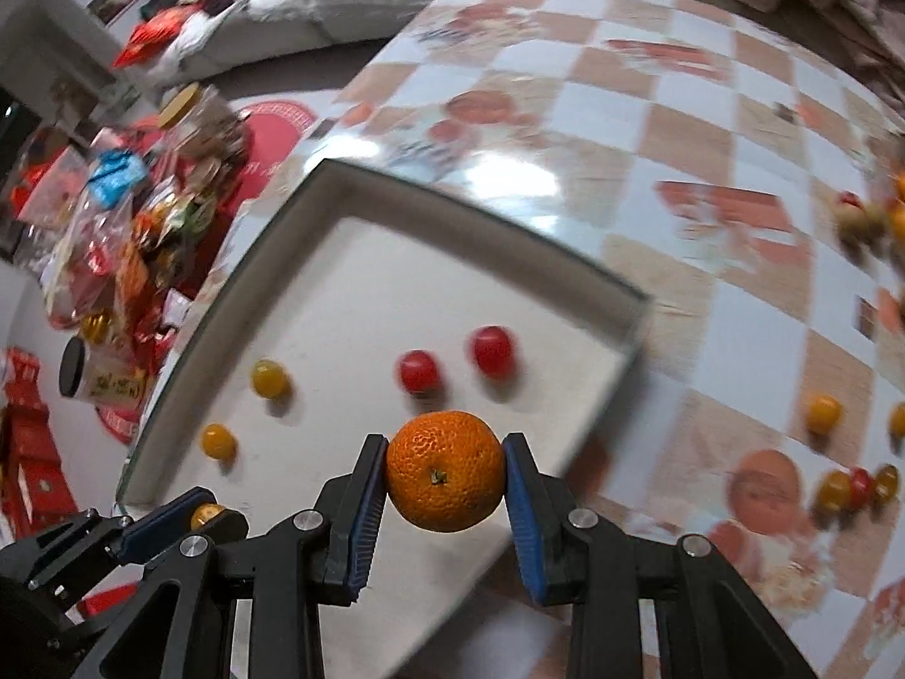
If this scene were split into depth-ordered layers for compositing, would the layer for the red cherry tomato seen at (419, 374) sit above the layer for the orange seen at (444, 460)?
a) no
b) yes
a

Towing the orange seen at (444, 460) and the red cherry tomato seen at (419, 374) away from the lens together, is the orange seen at (444, 460) the trailing one?
a) no
b) yes
b

